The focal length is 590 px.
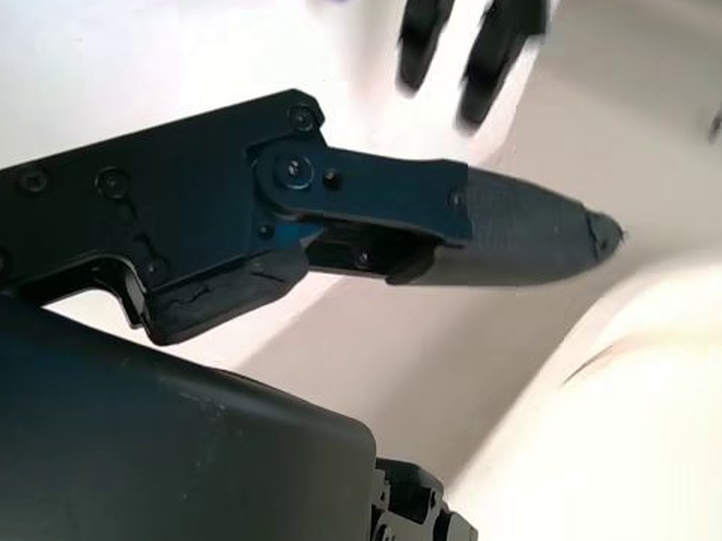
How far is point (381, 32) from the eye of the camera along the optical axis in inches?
18.69

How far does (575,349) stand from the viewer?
0.715 meters

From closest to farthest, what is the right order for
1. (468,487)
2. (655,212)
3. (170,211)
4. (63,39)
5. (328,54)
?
(170,211), (63,39), (328,54), (468,487), (655,212)

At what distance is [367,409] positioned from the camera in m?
0.675

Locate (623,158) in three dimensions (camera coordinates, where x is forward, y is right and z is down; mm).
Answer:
(1062, 462, -198)

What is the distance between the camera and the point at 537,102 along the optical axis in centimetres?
107.5

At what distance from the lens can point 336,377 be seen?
0.683 metres

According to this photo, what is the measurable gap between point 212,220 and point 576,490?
76.0cm

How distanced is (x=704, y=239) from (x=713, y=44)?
603 millimetres

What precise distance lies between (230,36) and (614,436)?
68.4 centimetres

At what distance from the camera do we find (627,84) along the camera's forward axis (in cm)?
117.4

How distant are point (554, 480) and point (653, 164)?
631mm

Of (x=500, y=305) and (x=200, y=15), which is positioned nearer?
(x=200, y=15)

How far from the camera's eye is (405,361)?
712 mm

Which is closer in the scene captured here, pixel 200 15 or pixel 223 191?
pixel 223 191

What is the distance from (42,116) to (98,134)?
0.115 ft

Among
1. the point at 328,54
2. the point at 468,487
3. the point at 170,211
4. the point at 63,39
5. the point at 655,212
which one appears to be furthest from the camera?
the point at 655,212

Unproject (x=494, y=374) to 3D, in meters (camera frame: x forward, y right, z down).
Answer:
(0.732, 0.162, 0.128)

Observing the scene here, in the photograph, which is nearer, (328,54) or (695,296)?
(328,54)

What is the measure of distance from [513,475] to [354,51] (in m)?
0.518

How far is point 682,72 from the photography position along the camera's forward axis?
1252 millimetres

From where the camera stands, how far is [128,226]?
7.5 cm

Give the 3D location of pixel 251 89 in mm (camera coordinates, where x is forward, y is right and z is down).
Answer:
(397, -74, -122)
